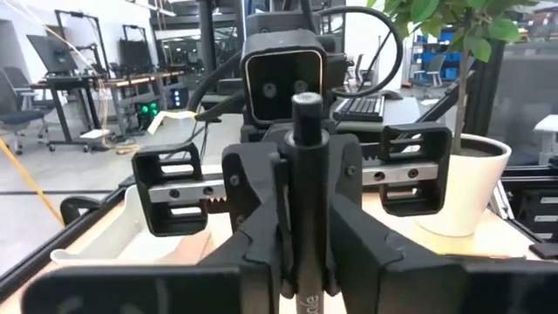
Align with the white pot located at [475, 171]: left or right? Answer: Right
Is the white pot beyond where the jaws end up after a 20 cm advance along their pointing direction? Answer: Yes
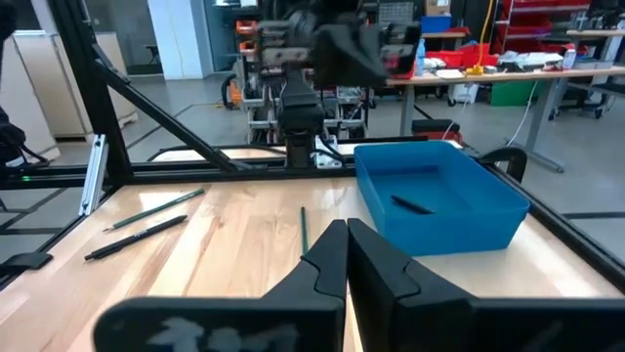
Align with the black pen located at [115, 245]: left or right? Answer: Left
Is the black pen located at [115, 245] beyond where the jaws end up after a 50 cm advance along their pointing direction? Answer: No
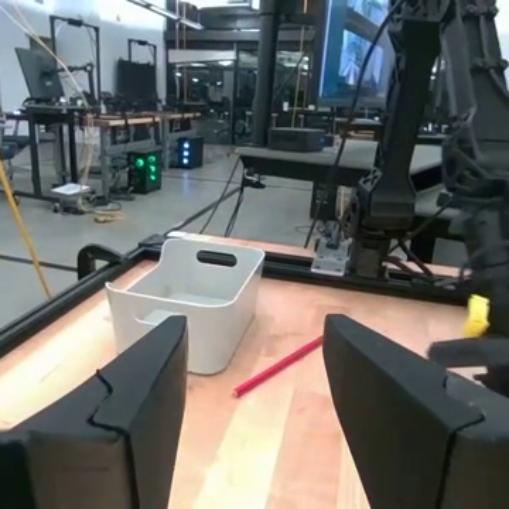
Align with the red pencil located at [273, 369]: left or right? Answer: Right
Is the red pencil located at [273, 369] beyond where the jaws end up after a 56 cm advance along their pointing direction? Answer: No
